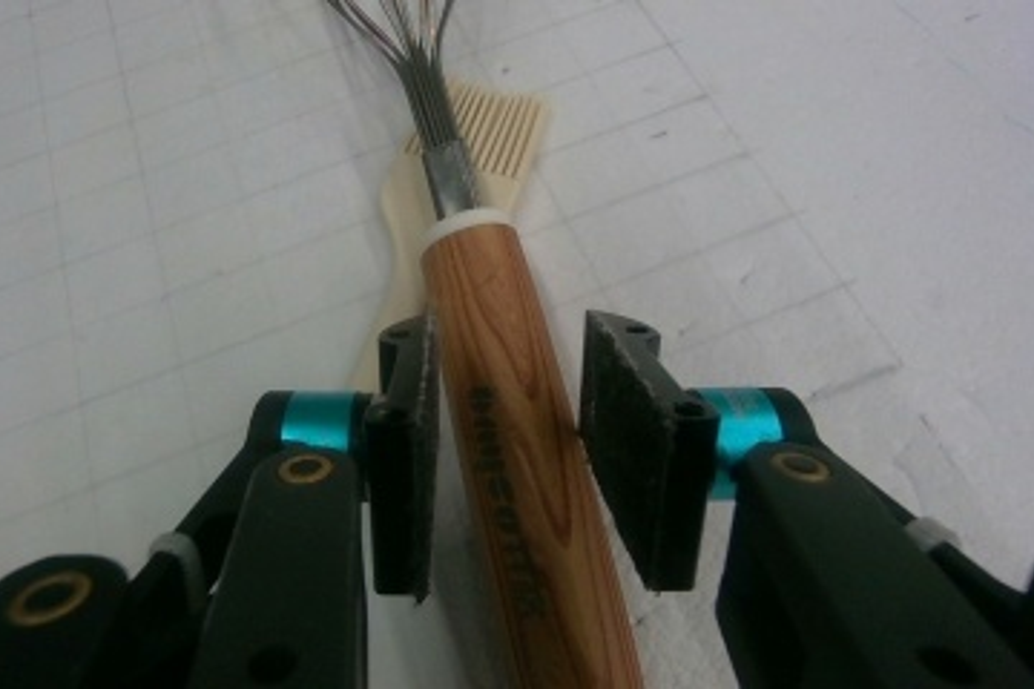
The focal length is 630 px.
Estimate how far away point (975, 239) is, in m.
0.135
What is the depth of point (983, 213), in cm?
13.7
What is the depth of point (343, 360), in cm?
13.8
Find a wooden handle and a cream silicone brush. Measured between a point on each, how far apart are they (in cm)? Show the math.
Wooden handle: pixel (529, 489), depth ≈ 9.1 cm
Cream silicone brush: pixel (501, 119), depth ≈ 15.4 cm
Difference across the image ≈ 7.6 cm
Depth difference = 15.4 - 9.1 = 6.3 cm
Straight-line distance = √(difference across the image² + depth difference²) = √(7.6² + 6.3²) = 9.9 cm
